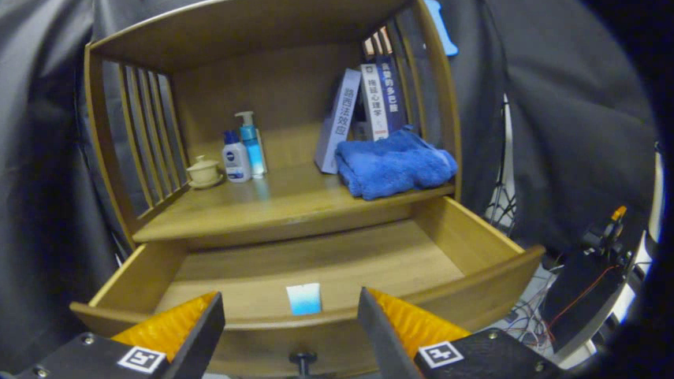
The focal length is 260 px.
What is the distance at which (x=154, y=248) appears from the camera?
345 mm

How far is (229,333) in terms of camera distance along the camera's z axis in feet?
0.546

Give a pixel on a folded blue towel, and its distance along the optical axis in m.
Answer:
(393, 167), 0.365 m

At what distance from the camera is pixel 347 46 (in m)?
0.614

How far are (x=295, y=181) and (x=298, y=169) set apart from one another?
106mm

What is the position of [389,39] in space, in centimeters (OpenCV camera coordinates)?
(12.7, -36.0, 45.1)

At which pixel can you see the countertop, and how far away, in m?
[272, 207], 0.393 m

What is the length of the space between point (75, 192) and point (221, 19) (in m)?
0.692

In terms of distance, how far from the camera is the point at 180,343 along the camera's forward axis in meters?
0.071

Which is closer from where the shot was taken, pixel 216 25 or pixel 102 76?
pixel 102 76

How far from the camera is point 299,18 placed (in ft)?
1.292

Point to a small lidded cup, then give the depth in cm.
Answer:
(203,172), 54.1 cm

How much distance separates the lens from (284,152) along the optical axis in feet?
2.222

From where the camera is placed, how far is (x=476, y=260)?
319 millimetres

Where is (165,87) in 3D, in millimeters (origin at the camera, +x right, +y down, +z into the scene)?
(-434, -320, 515)

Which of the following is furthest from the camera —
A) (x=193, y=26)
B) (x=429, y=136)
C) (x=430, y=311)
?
(x=429, y=136)

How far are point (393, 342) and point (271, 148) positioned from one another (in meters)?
0.645

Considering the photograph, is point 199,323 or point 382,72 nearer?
point 199,323

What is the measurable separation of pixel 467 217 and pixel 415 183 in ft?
0.326

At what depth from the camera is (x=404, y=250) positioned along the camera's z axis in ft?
1.448
